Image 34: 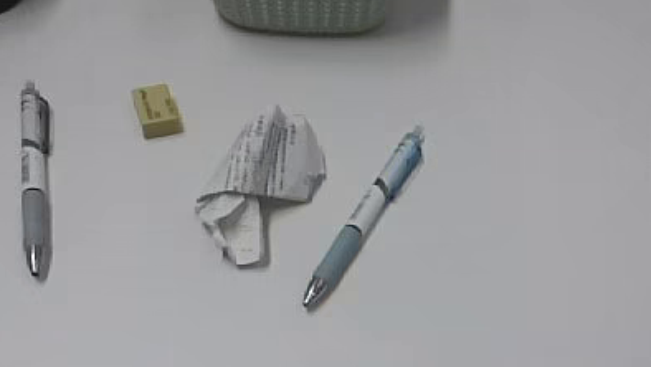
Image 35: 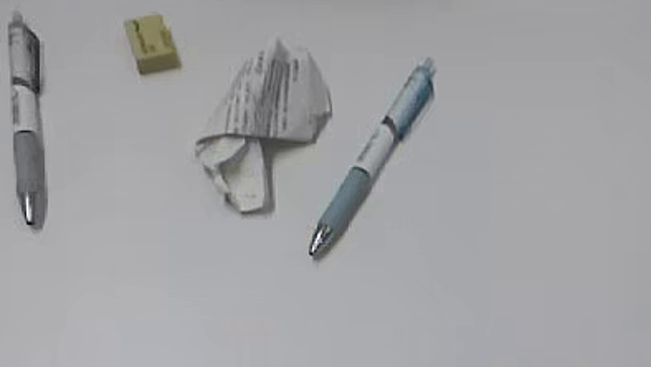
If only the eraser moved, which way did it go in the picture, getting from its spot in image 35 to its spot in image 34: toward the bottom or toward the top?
toward the bottom

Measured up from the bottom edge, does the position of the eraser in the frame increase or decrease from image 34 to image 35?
increase

